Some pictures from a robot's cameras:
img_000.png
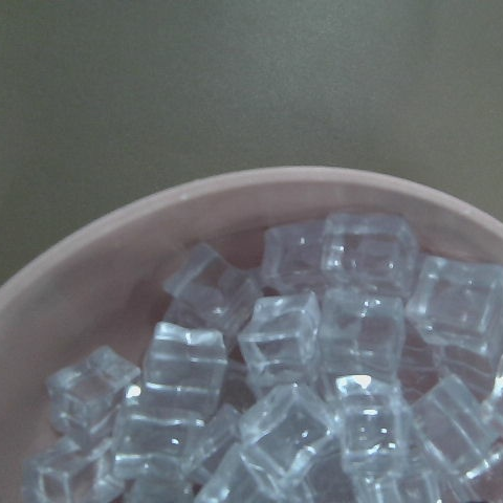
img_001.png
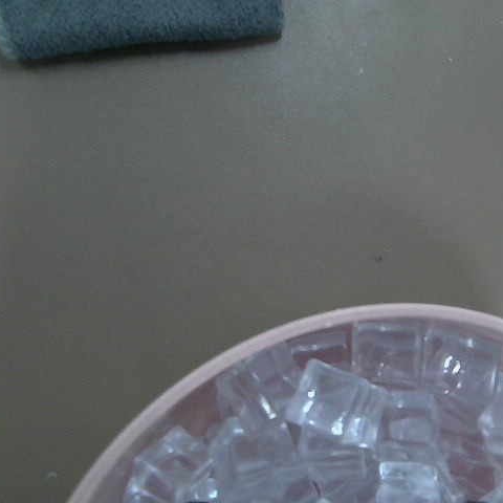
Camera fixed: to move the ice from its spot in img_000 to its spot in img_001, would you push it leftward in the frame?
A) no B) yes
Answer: A) no
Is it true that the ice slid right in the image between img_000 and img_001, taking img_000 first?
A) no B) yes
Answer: B) yes
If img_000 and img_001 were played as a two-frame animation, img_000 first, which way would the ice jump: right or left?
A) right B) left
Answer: A) right
